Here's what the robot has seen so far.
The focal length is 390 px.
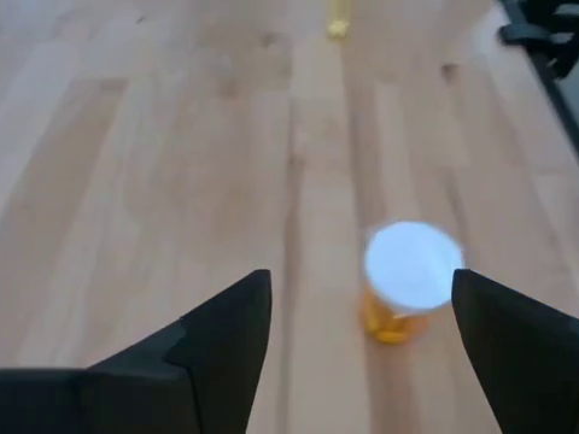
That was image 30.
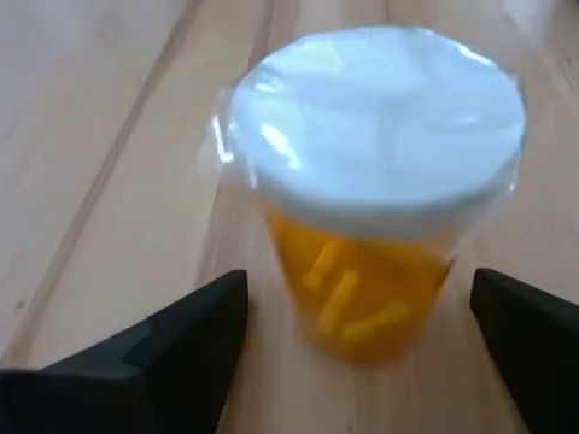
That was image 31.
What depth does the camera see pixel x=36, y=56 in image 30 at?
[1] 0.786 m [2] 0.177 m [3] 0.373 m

3

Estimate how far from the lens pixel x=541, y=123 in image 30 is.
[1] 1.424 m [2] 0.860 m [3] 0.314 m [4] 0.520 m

3

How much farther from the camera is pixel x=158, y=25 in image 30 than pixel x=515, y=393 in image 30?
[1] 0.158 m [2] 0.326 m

2

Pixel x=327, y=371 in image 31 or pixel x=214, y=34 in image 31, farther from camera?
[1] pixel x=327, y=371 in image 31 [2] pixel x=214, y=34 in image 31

2

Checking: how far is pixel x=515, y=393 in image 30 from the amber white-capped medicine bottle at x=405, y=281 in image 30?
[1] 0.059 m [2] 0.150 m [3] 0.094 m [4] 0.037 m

3

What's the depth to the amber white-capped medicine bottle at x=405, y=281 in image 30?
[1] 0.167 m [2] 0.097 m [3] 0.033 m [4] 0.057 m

1

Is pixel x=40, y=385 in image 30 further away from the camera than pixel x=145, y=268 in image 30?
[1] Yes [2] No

2

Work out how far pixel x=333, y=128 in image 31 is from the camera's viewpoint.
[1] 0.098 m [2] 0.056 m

2

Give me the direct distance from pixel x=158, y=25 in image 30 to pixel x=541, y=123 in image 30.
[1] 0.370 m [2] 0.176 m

1

